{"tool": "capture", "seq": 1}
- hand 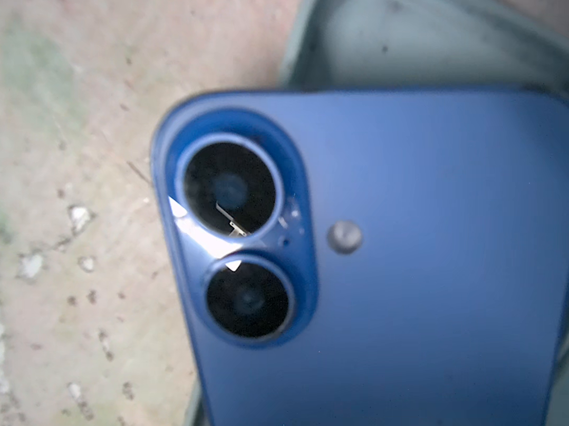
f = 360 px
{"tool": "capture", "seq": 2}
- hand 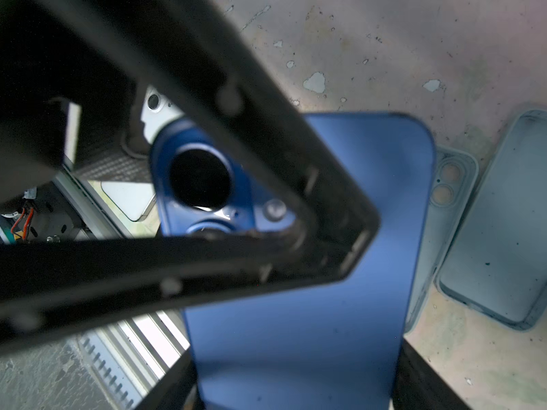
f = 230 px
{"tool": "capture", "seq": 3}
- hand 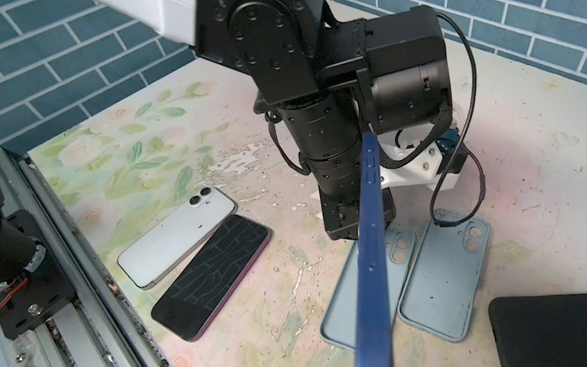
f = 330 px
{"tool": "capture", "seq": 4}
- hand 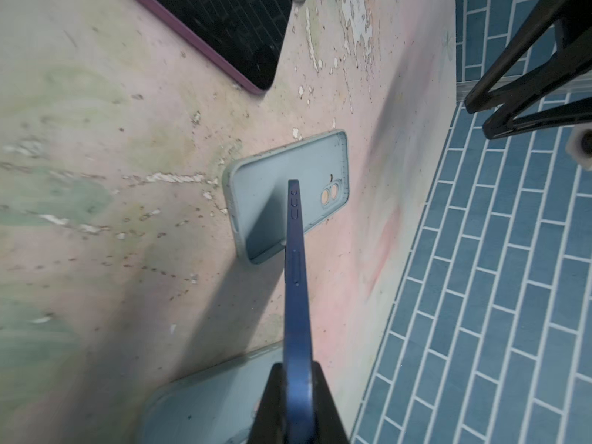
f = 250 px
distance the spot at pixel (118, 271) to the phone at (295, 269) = 92 millimetres.
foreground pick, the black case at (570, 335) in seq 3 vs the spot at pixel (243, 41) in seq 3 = The spot at pixel (243, 41) in seq 3.
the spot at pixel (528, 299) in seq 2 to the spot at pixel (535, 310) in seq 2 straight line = 9 millimetres.
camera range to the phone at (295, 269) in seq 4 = 108 millimetres.
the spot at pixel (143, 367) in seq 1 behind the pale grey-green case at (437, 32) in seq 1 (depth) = 32 millimetres.
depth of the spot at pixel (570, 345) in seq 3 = 263 millimetres.
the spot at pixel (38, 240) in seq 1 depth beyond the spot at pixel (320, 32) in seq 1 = 22 millimetres.
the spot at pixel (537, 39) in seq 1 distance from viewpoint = 60 millimetres.
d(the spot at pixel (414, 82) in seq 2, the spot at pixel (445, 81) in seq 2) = 24 millimetres.
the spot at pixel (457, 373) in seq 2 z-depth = 174 millimetres.
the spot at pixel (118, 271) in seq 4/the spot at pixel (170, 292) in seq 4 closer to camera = The spot at pixel (118, 271) in seq 4.
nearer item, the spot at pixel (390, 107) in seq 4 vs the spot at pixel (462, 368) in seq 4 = The spot at pixel (390, 107) in seq 4.
